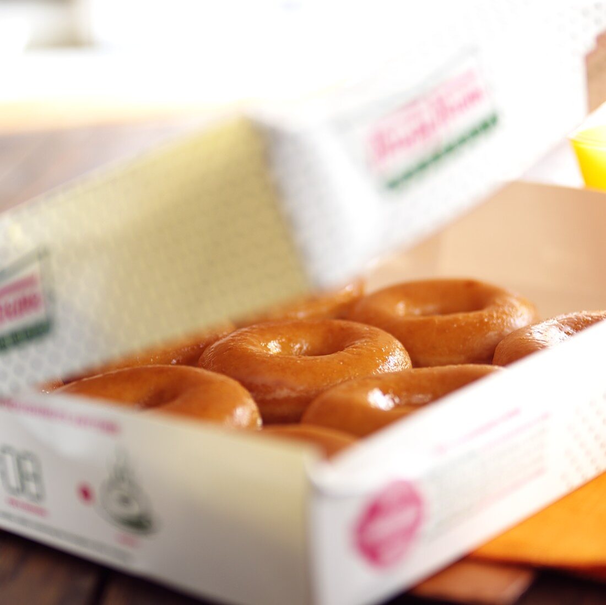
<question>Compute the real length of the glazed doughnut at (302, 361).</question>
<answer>0.086 meters</answer>
